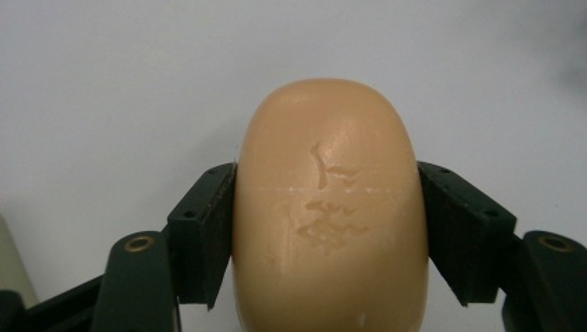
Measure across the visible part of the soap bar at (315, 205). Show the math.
True size ~ 4.9 cm
Opposite edges: (234, 205), (422, 205)
Apparent size = 422 - 234 = 188 px
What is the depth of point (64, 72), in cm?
19.4
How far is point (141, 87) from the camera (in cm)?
18.8
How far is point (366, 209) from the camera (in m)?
0.070
